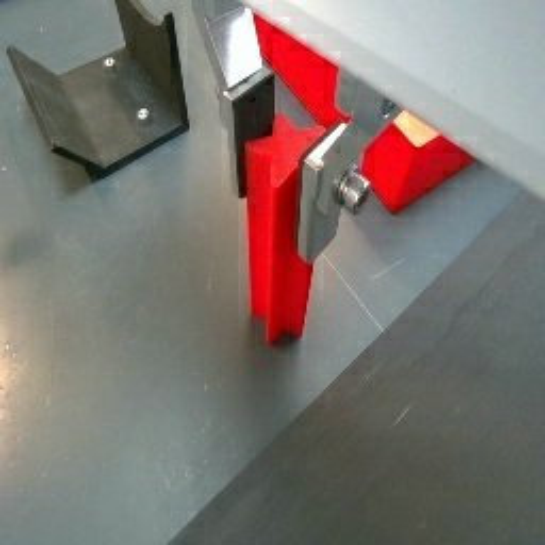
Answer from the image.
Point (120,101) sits 11.8 in from the camera.
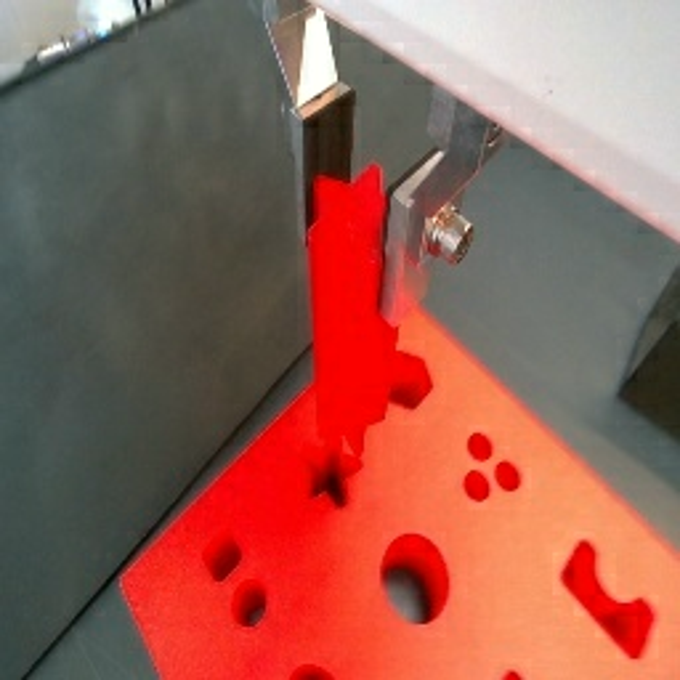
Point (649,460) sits 12.1 in from the camera.
